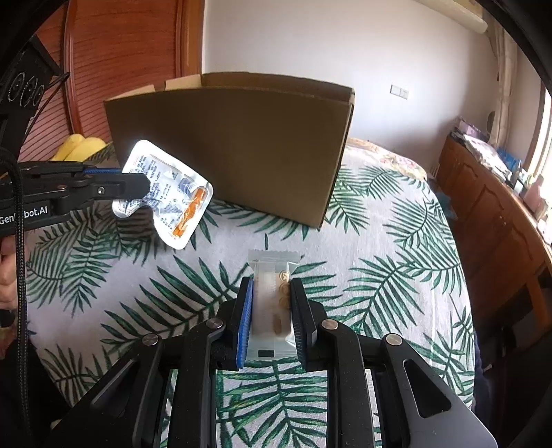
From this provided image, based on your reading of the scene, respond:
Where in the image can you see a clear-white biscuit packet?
(273,303)

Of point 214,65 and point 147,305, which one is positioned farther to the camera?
point 214,65

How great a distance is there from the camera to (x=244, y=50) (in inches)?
59.01

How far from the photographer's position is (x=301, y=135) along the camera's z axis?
149 mm

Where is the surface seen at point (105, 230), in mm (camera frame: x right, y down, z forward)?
(-184, 2, 185)

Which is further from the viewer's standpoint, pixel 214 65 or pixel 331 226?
pixel 214 65

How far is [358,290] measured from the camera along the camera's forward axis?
0.527 ft

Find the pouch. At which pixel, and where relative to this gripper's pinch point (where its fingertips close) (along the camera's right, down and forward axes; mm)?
[169, 200], offset (-85, -60, 32)

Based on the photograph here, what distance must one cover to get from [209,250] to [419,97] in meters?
2.106

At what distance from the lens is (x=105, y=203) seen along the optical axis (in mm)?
216

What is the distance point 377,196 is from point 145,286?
0.953ft

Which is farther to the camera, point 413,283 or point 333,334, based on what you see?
point 413,283

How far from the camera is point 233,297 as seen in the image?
0.151 metres

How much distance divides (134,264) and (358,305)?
19.5 centimetres

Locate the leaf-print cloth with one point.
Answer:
(380, 276)

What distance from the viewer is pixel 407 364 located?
53 mm

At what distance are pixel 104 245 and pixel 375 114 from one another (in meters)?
2.076

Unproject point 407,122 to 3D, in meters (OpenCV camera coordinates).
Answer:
(1.260, -0.969, 1.470)

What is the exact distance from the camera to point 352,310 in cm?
14.7

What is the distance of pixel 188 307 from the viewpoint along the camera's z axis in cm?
14.1

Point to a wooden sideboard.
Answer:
(500, 207)

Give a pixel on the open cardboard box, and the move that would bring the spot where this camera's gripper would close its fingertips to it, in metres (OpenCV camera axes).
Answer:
(242, 145), offset (-0.026, -0.108, 0.043)
